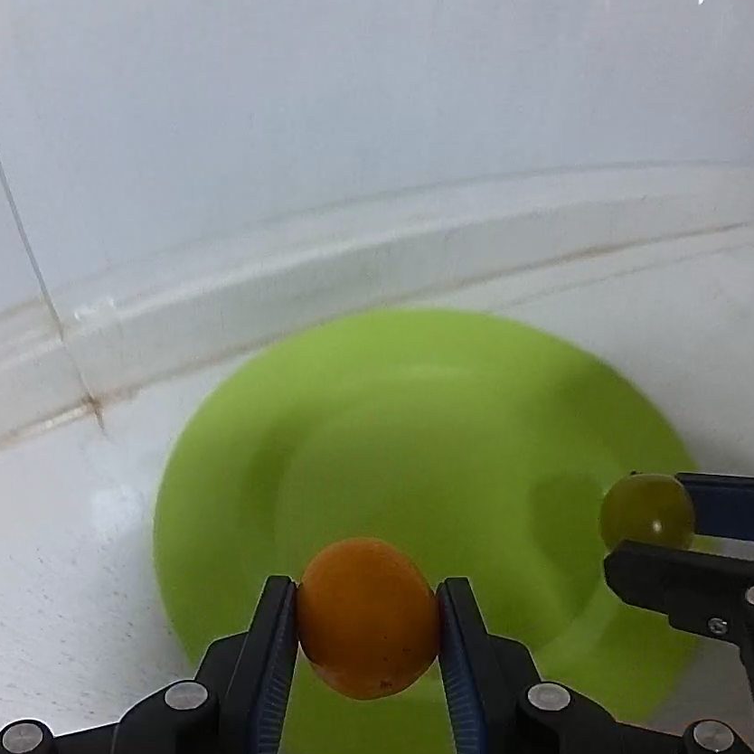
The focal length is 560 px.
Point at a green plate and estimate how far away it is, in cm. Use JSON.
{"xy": [470, 439], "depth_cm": 23.9}
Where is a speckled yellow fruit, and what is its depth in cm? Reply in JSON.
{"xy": [645, 509], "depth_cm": 13.1}
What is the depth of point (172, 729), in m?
0.066
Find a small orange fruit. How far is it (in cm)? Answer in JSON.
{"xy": [364, 603], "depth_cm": 10.0}
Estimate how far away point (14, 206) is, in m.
0.189
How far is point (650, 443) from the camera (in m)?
0.220
